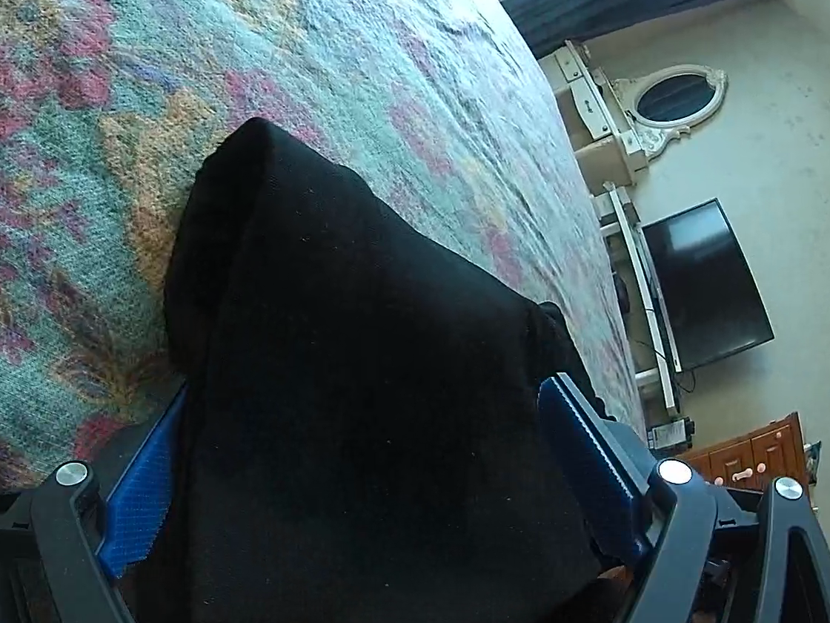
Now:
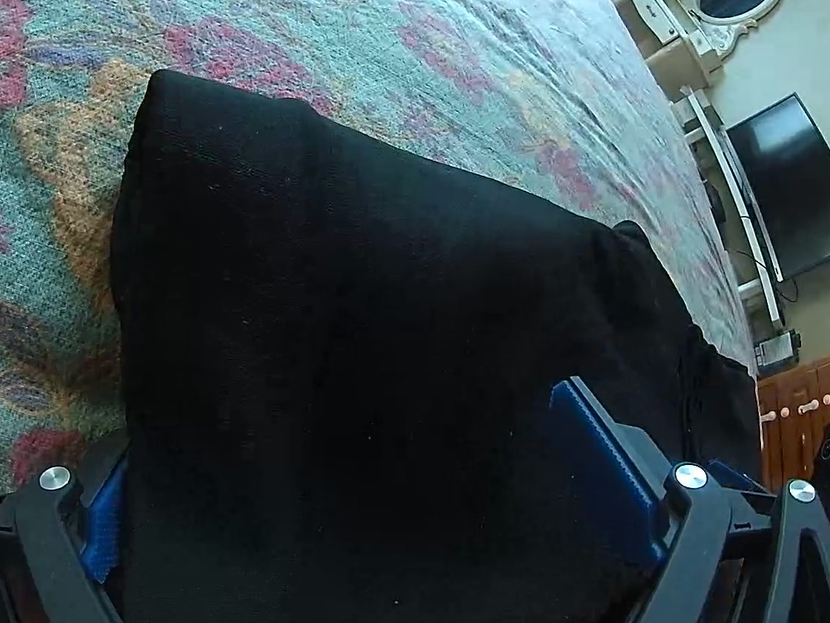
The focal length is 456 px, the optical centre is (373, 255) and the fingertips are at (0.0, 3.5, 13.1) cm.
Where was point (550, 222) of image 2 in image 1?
[497, 294]
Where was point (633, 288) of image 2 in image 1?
[552, 360]
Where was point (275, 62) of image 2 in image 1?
[303, 123]
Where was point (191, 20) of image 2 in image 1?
[244, 67]
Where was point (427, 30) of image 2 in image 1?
[410, 113]
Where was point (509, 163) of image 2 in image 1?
[461, 241]
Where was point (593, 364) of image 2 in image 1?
[524, 419]
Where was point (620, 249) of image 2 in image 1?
[544, 325]
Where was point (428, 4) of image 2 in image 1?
[412, 87]
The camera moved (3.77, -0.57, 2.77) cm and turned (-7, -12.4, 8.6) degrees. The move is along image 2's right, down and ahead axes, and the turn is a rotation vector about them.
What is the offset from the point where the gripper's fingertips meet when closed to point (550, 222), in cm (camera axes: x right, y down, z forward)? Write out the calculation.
Match in image 1: (497, 294)
Lens distortion: small
Corrected for the turn = (497, 294) rotated by (7, 12.4, -8.6) degrees = (612, 211)
Disparity in x = 612 - 550 = 62 px
Pixels from centre = 612 - 373 = 239 px
Depth = (focal length * move right - pixels from centre * move ahead) / disparity = (456 * 3.77 - 239 * 2.77) / 62 = (1719.12 - 662.03) / 62 = 1057.09 / 62 = 17.0 cm
Right of the camera ~ 7.0 cm
Down from the camera ~ -1.3 cm
Offset = (right, down, depth) - fingertips = (7.0, -1.3, 17.0) - (0.0, 3.5, 13.1) = (7.0, -4.8, 3.9) cm
Is that point where the fingertips would close? no
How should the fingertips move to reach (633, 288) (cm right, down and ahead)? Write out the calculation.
Match in image 1: (552, 360)
Lens distortion: too large to triangulate
Estimated depth ~ 23.0 cm
Right of the camera ~ 14.9 cm
Down from the camera ~ 1.9 cm
Offset = (right, down, depth) - fingertips = (14.9, 1.9, 23.0) - (0.0, 3.5, 13.1) = (14.9, -1.6, 9.9) cm
Is that point where the fingertips would close? no
